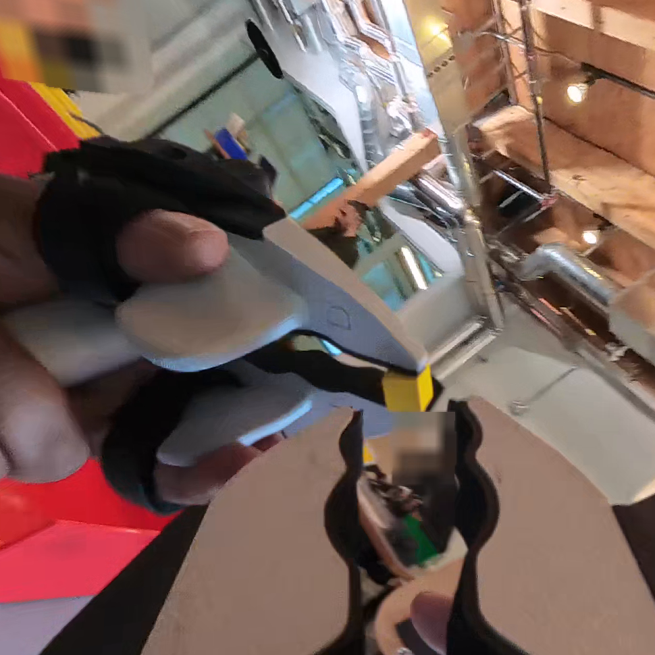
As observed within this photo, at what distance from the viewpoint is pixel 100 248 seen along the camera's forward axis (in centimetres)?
14.7

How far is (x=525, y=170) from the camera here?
4.88 metres

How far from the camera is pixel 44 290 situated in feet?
0.53

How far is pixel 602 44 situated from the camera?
3.62 meters

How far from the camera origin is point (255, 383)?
176 millimetres

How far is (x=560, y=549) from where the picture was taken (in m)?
0.07

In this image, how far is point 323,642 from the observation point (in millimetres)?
64

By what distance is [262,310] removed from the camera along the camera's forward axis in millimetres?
147
